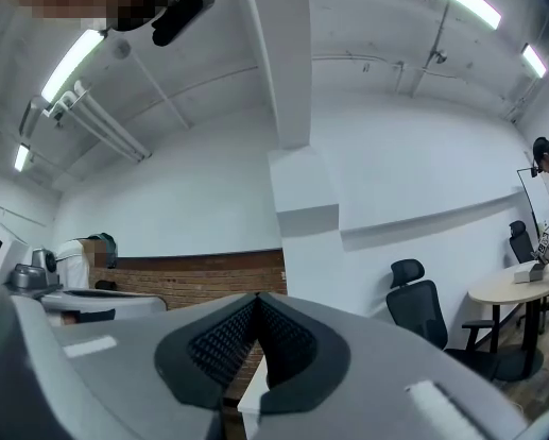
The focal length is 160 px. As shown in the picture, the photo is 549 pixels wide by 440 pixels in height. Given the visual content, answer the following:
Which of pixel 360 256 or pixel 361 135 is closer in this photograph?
pixel 360 256

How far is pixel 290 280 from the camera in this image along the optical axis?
3.421 ft

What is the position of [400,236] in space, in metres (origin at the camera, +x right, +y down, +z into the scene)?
(1.067, 0.141, 1.178)

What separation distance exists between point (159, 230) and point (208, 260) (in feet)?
1.98

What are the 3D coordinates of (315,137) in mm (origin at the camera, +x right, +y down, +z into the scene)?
(400, -772, 1397)

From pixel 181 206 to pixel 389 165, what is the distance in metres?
1.95

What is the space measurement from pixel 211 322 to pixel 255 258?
1.27 m

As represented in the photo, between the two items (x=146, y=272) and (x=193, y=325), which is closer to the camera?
(x=193, y=325)

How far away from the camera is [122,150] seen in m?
1.50

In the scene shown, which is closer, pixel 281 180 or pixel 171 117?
pixel 281 180

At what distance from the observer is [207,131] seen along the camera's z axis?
167.6 cm

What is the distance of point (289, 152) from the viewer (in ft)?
3.80

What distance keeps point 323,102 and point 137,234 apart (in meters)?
2.54

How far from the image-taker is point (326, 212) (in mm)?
1022

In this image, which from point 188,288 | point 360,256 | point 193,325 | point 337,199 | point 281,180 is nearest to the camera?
point 193,325

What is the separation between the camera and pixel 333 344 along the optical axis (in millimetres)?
53

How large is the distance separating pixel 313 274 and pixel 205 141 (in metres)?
1.74

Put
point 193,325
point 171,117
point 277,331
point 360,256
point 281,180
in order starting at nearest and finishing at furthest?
point 193,325 < point 277,331 < point 281,180 < point 360,256 < point 171,117

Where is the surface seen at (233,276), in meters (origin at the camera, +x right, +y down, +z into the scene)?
(-0.345, 0.484, 1.285)

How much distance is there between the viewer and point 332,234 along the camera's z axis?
108.8 cm

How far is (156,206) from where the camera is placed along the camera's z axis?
1.45 m

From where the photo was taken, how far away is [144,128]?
1.63 metres

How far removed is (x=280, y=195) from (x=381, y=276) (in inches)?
40.03
